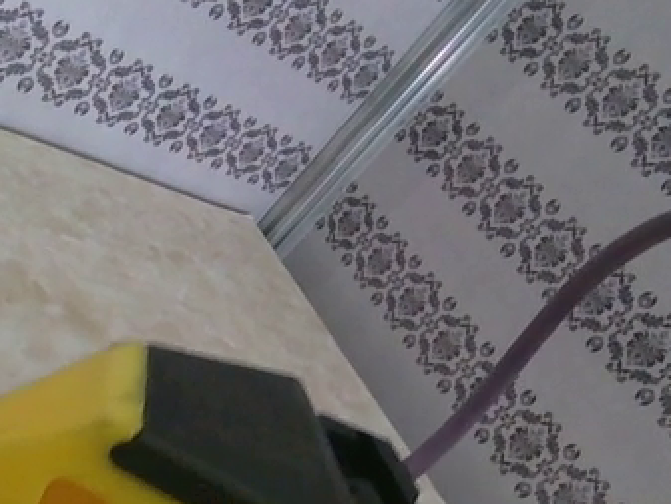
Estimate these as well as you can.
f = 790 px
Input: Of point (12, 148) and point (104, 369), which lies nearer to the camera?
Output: Closer: point (104, 369)
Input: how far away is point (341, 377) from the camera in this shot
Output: Depth: 74.2 cm.
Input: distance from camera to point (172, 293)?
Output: Depth: 62.7 cm.
